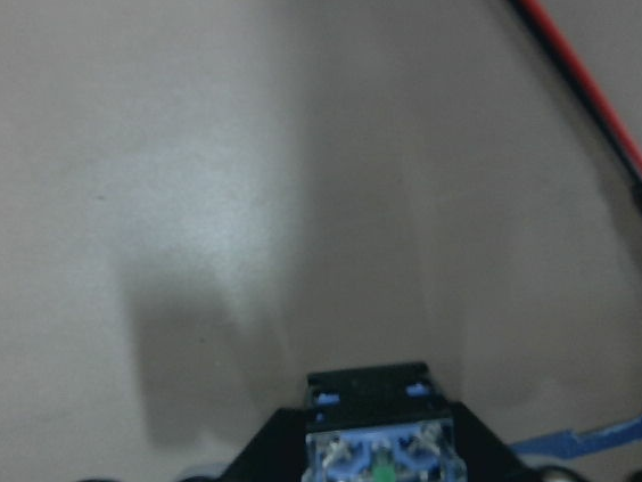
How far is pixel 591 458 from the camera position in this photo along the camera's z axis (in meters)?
0.15

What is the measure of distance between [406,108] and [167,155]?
5.9cm

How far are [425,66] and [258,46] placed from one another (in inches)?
1.55

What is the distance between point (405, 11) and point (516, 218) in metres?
0.06

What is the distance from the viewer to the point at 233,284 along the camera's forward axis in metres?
0.14

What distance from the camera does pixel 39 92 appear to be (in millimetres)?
123

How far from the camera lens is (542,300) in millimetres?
140

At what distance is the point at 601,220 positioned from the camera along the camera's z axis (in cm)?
13.6

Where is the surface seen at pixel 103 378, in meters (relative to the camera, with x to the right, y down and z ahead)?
(-0.058, 0.037, 0.141)

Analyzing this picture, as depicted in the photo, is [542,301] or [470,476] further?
[542,301]

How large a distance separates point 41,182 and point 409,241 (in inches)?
3.60

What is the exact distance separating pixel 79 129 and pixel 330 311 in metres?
0.08

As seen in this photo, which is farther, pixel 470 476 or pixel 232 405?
pixel 232 405

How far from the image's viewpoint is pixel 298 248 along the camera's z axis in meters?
0.13

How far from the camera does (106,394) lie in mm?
142

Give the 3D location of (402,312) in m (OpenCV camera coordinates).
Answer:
(0.022, 0.019, 0.140)

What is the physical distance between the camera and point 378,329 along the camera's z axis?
0.14m

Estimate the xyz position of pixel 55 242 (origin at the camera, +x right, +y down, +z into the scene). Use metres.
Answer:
(-0.066, 0.000, 0.132)

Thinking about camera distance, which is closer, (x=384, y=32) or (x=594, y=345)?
(x=384, y=32)

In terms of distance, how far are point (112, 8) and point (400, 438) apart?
0.383ft

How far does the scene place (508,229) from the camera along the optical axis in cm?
13.5
